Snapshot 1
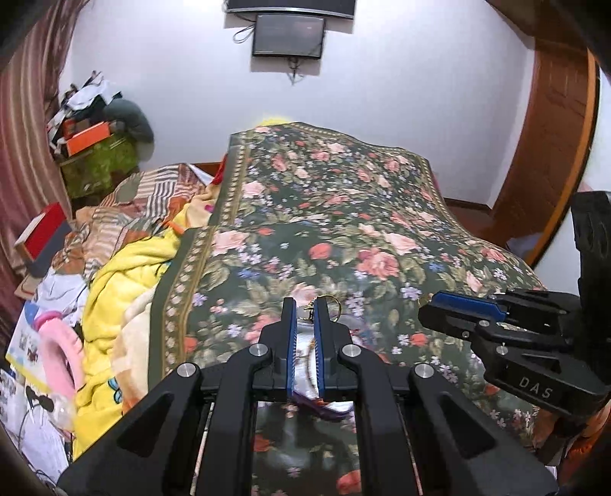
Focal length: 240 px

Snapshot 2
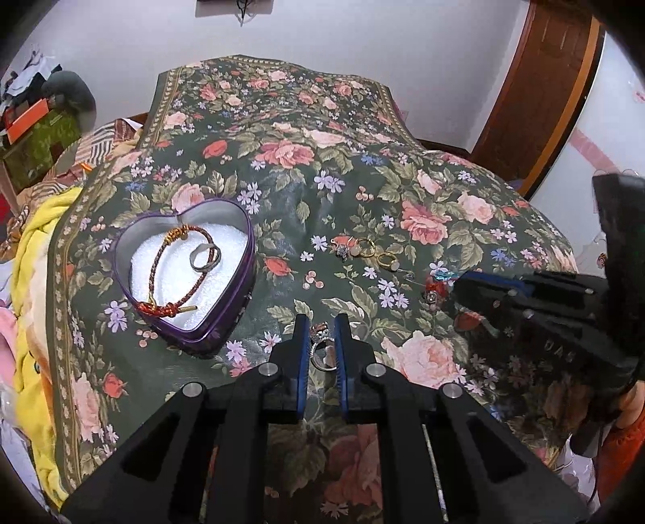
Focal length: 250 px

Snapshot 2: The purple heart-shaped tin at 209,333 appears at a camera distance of 0.12m.
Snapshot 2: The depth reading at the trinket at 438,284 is 0.20m.
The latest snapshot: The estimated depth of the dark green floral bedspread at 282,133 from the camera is 0.26m.
